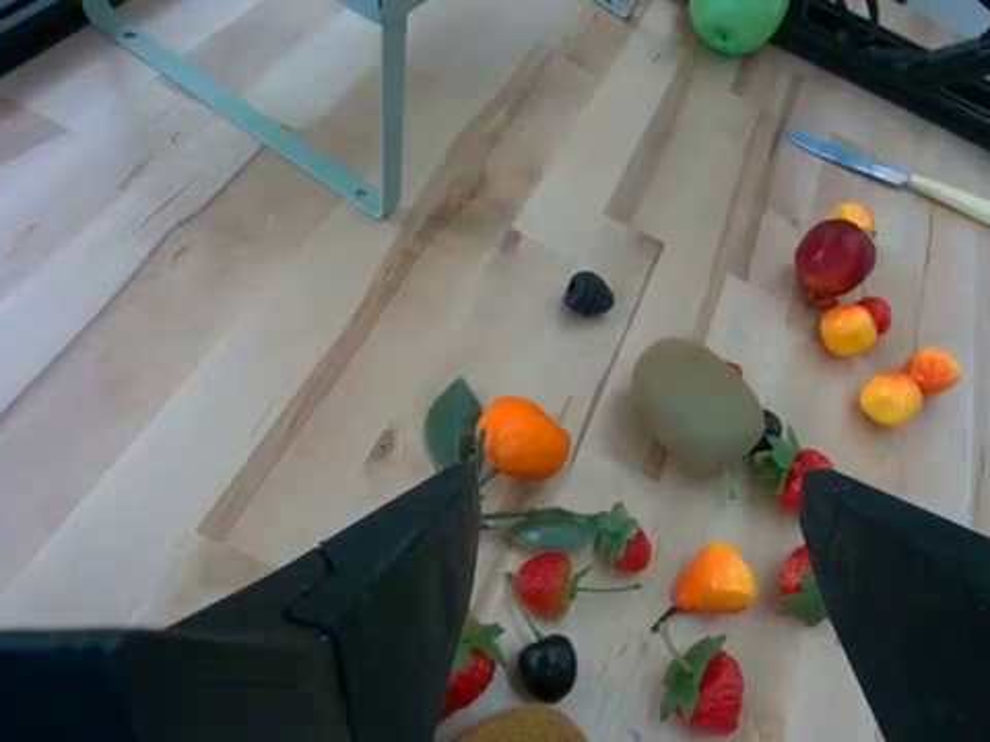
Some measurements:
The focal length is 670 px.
### If the robot visits the orange fruit at <524, 433> first and then the green fruit at <694, 400>, which way does it travel between them, right or left?
Right.

### If the gripper moved left, as seen from its wrist camera, would that carry it toward the green fruit at <694, 400>?
No.

